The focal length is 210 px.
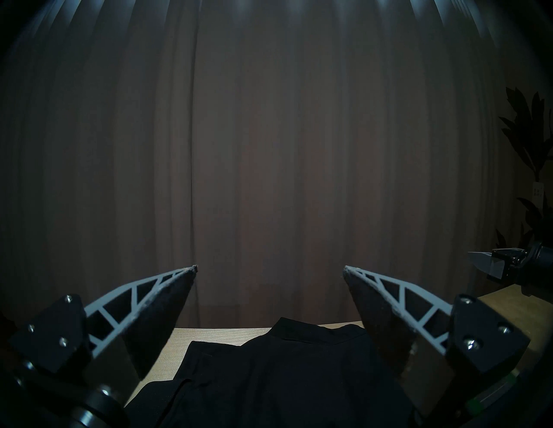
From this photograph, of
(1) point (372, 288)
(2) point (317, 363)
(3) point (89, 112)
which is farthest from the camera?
(3) point (89, 112)

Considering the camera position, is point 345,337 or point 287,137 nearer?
point 345,337

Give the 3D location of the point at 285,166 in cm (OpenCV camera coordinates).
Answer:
(5.1, -19.4, 86.8)

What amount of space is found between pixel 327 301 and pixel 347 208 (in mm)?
440

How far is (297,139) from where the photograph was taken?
85.8 cm

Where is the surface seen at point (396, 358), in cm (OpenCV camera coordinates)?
(4.4, 5.2, 6.5)

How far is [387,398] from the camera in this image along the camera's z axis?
0.671ft

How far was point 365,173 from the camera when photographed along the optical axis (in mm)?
877

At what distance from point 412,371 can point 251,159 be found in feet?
2.801

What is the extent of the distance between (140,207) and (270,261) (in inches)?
23.13

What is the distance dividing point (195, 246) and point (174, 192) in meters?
0.237

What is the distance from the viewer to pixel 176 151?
80.5 centimetres

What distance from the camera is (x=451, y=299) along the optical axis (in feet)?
3.217

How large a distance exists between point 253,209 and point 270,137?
0.304 meters

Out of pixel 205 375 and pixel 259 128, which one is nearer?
pixel 205 375

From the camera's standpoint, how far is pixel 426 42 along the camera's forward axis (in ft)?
2.662

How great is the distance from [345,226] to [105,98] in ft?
3.834

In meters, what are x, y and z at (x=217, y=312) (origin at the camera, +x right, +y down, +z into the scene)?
(-0.247, 0.446, 0.912)

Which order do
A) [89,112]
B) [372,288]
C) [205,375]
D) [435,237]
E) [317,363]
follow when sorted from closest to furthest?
1. [372,288]
2. [205,375]
3. [317,363]
4. [89,112]
5. [435,237]

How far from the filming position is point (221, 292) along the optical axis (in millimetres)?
902

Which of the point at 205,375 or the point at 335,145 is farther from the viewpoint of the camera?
the point at 335,145

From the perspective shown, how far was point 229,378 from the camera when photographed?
0.808 feet

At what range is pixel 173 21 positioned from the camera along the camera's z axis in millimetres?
737
